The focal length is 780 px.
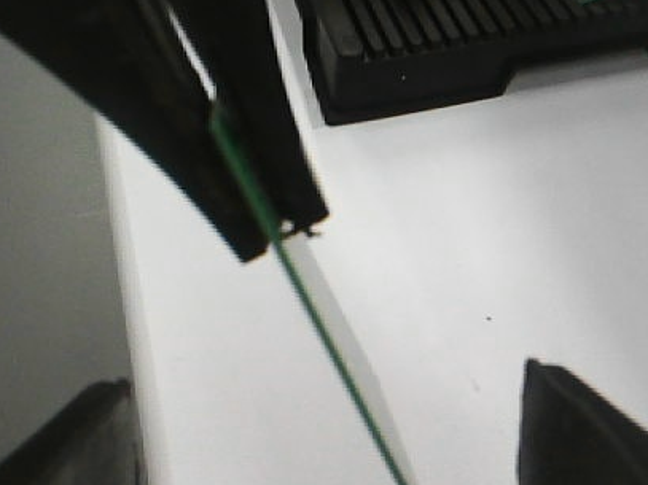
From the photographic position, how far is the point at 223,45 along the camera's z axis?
0.376 ft

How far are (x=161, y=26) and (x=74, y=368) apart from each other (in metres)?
1.067

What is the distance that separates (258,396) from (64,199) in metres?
1.029

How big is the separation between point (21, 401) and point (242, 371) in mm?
874

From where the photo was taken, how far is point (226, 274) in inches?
13.30

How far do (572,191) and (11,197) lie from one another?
107.6 centimetres

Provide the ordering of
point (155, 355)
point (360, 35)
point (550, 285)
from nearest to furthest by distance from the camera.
1. point (155, 355)
2. point (550, 285)
3. point (360, 35)

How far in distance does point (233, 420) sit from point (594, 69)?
0.260 m

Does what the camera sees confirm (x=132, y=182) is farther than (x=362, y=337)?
Yes

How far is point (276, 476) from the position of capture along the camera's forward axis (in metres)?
0.295

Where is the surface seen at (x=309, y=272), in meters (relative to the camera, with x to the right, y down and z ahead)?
(-0.006, 0.013, 0.340)

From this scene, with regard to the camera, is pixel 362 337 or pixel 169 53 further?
pixel 362 337

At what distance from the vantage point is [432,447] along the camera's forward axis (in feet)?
0.995

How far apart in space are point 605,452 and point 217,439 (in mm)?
230

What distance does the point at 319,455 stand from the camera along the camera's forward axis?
0.983ft

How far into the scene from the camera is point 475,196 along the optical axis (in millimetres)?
365

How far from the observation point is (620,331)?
0.333 m

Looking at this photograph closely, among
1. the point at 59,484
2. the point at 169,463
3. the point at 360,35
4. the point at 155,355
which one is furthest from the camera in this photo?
the point at 360,35

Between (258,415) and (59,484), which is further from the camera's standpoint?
(258,415)

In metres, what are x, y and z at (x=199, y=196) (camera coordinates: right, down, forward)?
(-0.020, -0.007, 0.124)

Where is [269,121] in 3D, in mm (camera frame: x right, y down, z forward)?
(-8, -19, 121)

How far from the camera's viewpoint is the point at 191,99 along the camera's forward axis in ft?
0.385

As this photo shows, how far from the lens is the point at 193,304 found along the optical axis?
0.330 metres
